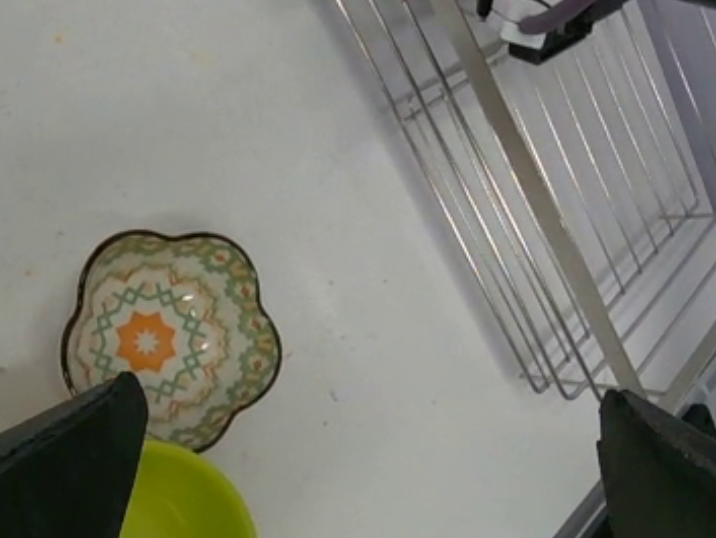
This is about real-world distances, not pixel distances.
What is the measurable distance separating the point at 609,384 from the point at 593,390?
0.71 inches

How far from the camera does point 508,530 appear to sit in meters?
0.504

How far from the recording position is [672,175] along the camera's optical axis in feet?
2.228

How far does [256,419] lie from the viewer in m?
0.405

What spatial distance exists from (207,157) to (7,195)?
0.099m

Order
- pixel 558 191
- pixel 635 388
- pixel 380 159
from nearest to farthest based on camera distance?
1. pixel 635 388
2. pixel 380 159
3. pixel 558 191

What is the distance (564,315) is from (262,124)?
10.40 inches

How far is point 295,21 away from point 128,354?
21.0cm

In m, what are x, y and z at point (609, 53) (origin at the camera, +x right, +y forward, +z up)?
(0.204, 0.641, 0.174)

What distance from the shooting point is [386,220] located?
47.5 centimetres

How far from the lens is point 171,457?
29.2 centimetres

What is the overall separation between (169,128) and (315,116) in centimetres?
9.0

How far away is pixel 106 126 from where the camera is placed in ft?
1.244

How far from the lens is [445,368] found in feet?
1.602

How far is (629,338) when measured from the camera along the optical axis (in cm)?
61.1

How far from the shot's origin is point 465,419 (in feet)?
1.619

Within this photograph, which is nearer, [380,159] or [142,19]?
[142,19]

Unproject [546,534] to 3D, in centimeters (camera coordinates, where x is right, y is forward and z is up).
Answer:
(12.9, 52.7, -18.1)

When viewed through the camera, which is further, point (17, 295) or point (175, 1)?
point (175, 1)

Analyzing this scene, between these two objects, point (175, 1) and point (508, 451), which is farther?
point (508, 451)

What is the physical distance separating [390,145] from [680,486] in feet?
1.307

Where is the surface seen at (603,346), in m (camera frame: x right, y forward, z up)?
(0.134, 0.425, -0.042)

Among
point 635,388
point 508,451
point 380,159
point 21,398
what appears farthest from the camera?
point 508,451
